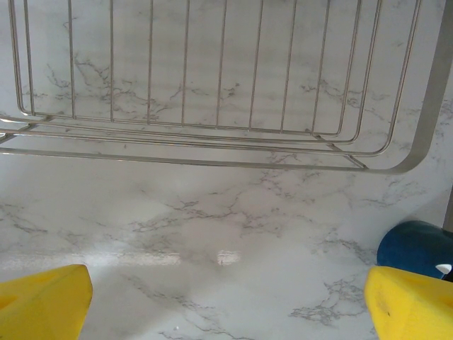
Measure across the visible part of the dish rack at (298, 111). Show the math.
True size ≈ 33.2 cm
Edges: (15, 86), (445, 86)
Apparent size = 445 - 15 = 430 px
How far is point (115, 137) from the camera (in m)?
0.26
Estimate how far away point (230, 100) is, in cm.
26.9
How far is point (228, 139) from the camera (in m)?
0.28
